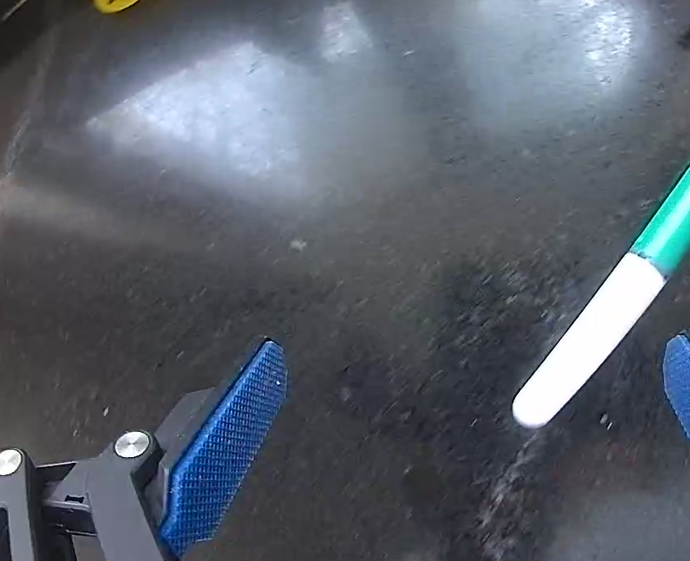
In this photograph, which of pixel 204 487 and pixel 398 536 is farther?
pixel 398 536

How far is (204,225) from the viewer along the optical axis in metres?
0.20

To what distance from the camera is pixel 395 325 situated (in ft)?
0.55

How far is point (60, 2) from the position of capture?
0.26m

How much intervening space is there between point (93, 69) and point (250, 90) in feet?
0.37

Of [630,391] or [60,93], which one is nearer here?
[630,391]

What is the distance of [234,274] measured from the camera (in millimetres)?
189

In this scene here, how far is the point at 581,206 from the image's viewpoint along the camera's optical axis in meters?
0.15

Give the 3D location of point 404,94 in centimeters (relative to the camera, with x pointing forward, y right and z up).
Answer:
(17.3, 2.0, 6.8)

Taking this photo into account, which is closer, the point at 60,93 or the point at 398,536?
the point at 398,536

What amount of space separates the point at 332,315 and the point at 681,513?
0.14m

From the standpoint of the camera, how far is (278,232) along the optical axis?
0.605 feet

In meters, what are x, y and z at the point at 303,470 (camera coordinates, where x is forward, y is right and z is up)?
(0.175, -0.018, -0.069)

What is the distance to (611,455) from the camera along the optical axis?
14.2 centimetres

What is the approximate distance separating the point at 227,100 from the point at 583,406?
7.07 inches

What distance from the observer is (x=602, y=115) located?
150mm

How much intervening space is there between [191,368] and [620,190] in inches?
6.77
